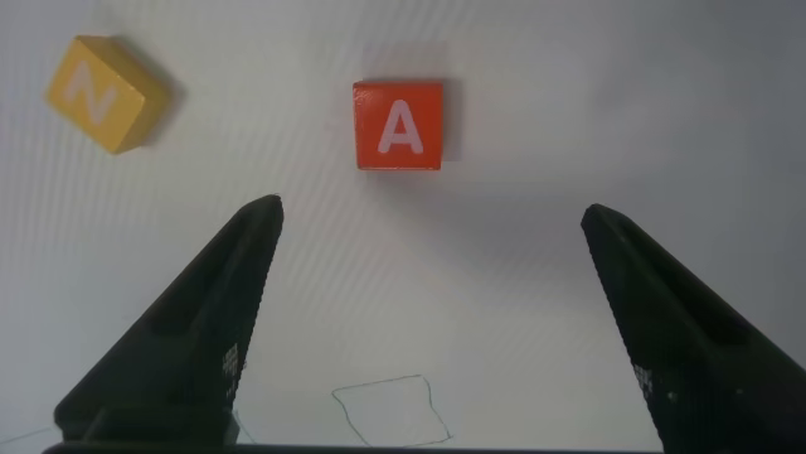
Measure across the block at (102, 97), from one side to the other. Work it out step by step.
Physical size ≈ 3.2 cm
Edge pixels: (79, 127), (133, 58)
Apparent size = √((133 − 79)² + (127 − 58)²) = 88 px
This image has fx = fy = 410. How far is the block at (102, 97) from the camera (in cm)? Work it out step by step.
Depth = focal length × physical size / apparent size = 410 × 3.2 / 88 = 14.9 cm
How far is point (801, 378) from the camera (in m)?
0.07
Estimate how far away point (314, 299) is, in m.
0.19
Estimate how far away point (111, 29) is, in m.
0.15
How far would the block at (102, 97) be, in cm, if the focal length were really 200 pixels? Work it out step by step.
Depth = focal length × physical size / apparent size = 200 × 3.2 / 88 = 7.3 cm
